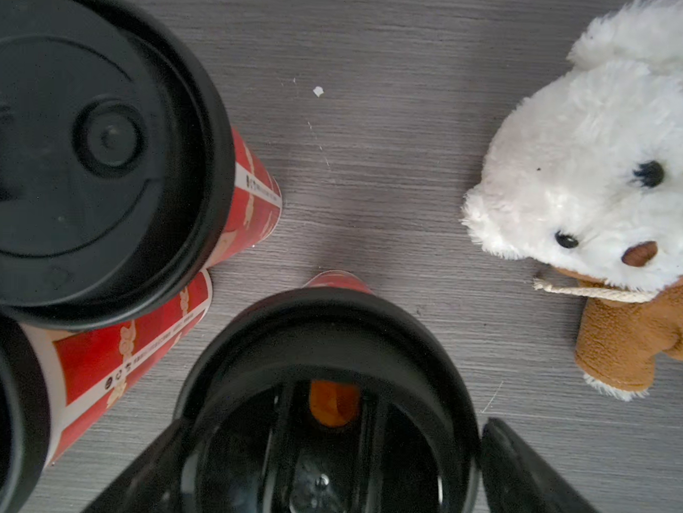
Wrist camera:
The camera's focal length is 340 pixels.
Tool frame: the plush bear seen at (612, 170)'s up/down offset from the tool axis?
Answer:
A correction of 42 millimetres up.
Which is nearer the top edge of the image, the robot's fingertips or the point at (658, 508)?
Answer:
The robot's fingertips are closer to the top edge than the point at (658, 508).
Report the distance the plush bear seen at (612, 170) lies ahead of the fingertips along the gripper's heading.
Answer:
I'd say 101 millimetres.
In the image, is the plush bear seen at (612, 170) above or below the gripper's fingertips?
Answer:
In the image, the plush bear seen at (612, 170) is above the gripper's fingertips.
